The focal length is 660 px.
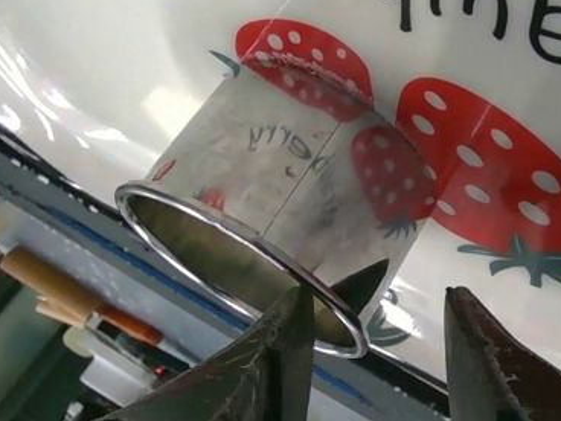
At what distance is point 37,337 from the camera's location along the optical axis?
5.72 metres

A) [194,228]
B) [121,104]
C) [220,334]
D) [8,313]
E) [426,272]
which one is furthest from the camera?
[8,313]

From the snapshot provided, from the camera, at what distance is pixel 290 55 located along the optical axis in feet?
0.42

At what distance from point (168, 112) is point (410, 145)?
0.285 ft

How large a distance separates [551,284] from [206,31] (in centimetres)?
9.4

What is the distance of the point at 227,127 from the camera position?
128mm

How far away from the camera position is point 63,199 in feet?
1.36

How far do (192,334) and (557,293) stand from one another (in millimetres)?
468

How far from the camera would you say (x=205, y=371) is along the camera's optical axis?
0.322ft

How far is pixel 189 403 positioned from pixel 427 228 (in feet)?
0.29

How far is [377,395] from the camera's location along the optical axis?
378 mm

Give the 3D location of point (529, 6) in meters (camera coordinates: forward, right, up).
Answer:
(0.083, 0.033, 0.027)

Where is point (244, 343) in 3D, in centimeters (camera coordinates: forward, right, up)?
(10.9, -0.5, -2.2)

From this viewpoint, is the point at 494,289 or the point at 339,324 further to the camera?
the point at 494,289

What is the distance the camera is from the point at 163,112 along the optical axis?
195mm

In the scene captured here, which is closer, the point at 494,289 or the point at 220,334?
the point at 494,289

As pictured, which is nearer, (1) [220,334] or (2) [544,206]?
(2) [544,206]

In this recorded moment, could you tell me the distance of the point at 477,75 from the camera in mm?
100

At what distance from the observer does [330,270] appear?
119mm

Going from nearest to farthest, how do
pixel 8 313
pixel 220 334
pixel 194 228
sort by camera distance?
pixel 194 228 < pixel 220 334 < pixel 8 313

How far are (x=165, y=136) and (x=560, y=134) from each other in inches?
5.37

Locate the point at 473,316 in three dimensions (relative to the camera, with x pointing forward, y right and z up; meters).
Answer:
(0.117, 0.035, -0.019)

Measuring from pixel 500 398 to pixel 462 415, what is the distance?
0.02 m
